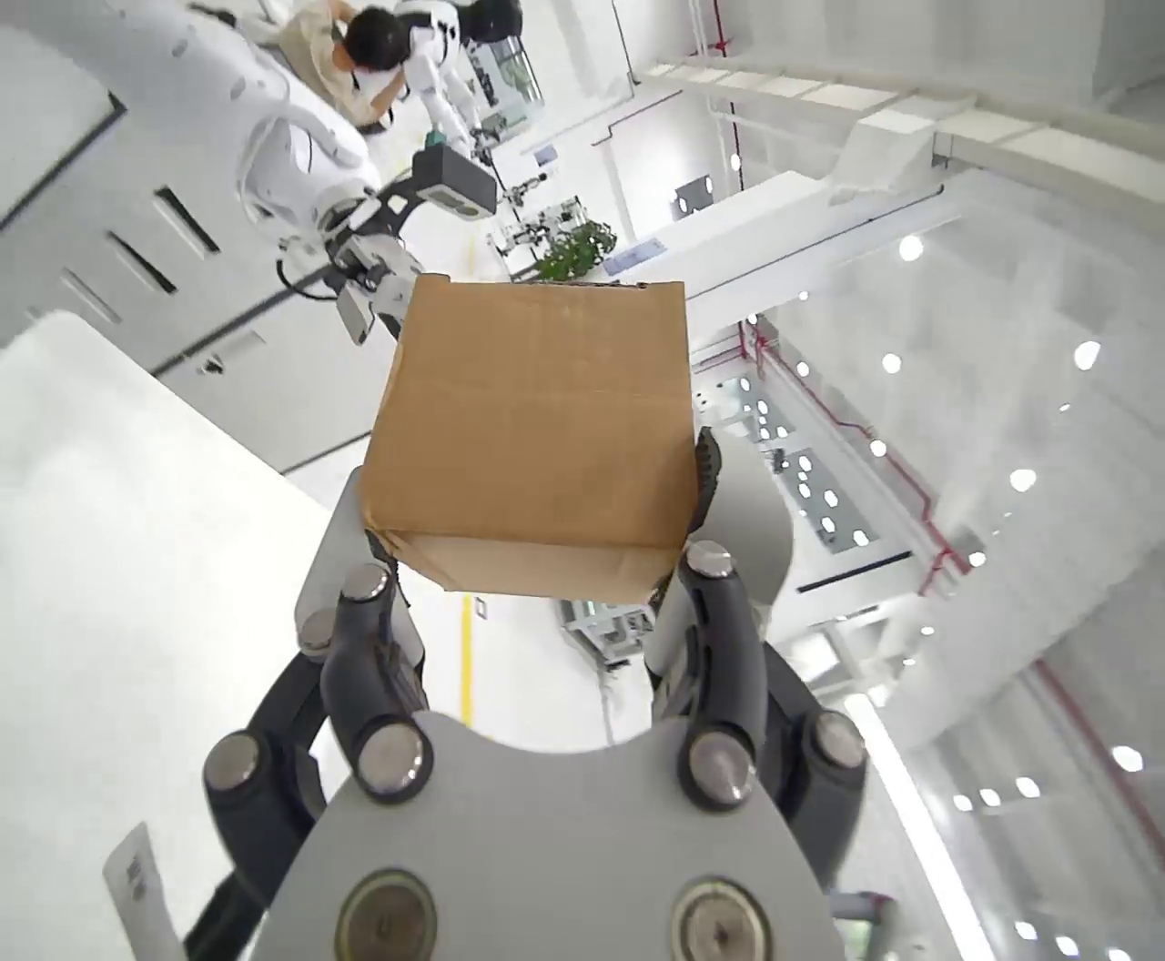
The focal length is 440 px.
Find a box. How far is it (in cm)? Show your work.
Location: (536, 410)
Edge pixels: (373, 433), (693, 444)
Size in pixels = √((693 - 373)² + (444 - 433)²) = 320 px
True size ≈ 7.8 cm
Depth = focal length · true size / size in pixels = 440 · 7.8 / 320 = 10.7 cm
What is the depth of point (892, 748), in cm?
607.5
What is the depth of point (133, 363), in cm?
59.7
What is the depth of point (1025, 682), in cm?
434.8
